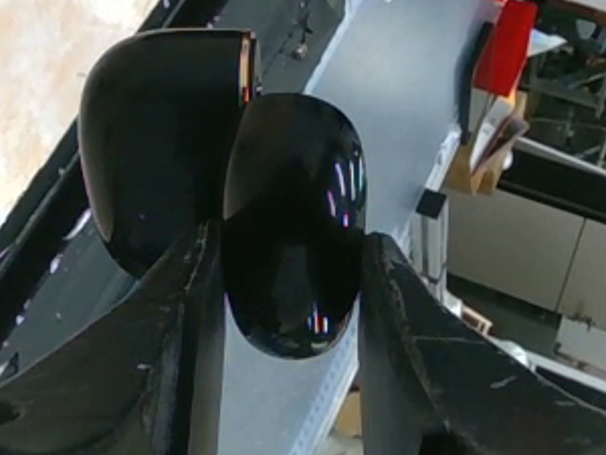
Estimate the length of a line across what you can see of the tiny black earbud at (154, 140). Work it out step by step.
Physical span ≈ 4.1 cm
Edges: (120, 263), (186, 31)
Apparent span = √((186 − 120)² + (263 − 31)²) = 241 px
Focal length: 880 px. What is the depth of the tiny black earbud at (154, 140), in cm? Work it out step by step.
Depth = focal length × physical span / apparent span = 880 × 4.1 / 241 = 15.0 cm
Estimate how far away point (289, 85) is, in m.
0.473
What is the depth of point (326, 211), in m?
0.129
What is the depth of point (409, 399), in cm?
8.3
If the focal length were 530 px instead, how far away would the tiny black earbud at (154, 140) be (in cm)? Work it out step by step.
Depth = focal length × physical span / apparent span = 530 × 4.1 / 241 = 9.0 cm
